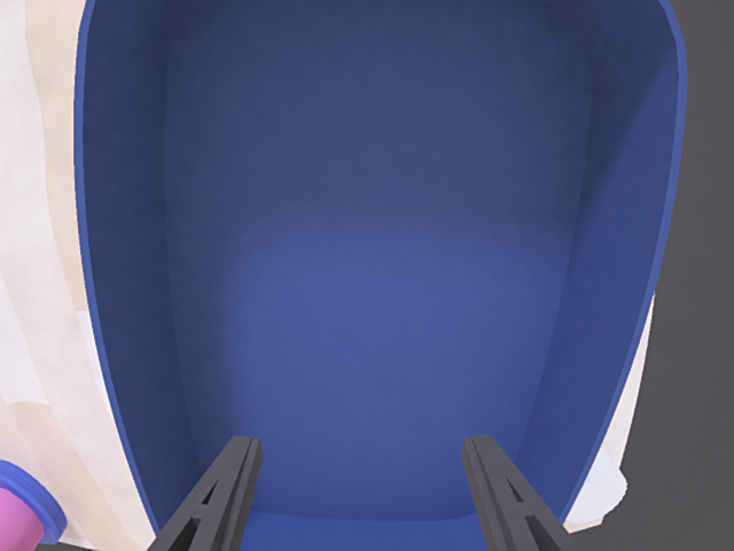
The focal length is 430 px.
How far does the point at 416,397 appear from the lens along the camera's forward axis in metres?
0.214

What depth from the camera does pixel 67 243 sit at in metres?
0.190

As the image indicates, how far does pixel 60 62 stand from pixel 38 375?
192 mm

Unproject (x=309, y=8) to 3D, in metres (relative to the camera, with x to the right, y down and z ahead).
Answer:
(-0.025, -0.112, 0.155)

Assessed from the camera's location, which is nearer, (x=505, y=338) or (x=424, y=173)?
(x=424, y=173)

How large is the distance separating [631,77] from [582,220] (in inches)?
2.77

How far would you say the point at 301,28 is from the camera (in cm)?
15.8

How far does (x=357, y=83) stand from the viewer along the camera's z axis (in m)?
0.166

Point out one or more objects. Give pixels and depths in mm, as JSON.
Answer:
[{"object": "cap", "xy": [599, 490], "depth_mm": 210}, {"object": "bin", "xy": [372, 246], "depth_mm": 189}]

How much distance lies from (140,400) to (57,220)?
109 millimetres

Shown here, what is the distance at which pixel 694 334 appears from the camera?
1.025 m

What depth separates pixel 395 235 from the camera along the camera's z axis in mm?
187

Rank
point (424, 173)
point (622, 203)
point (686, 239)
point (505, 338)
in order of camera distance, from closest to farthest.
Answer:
point (622, 203), point (424, 173), point (505, 338), point (686, 239)

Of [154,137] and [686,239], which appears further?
[686,239]

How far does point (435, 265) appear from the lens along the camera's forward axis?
7.55 inches

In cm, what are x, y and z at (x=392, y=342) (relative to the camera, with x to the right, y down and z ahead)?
(1.2, 3.2, 20.4)

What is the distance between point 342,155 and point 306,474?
0.179 m

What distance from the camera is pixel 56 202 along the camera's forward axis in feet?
0.598
